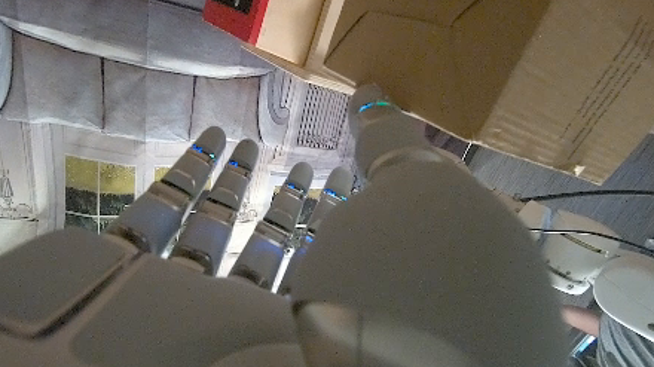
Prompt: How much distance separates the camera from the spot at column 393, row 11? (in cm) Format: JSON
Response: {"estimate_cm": 20.9}

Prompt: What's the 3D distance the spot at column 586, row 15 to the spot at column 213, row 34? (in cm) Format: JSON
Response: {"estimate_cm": 71.6}

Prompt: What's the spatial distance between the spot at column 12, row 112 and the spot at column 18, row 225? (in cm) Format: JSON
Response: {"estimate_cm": 26.1}

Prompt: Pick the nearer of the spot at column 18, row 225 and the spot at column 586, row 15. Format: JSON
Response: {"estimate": "spot at column 586, row 15"}

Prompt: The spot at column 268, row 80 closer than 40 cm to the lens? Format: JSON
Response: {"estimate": false}

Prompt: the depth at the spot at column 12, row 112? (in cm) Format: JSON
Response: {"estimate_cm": 62.1}

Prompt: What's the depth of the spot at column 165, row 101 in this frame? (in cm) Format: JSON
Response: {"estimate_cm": 72.0}

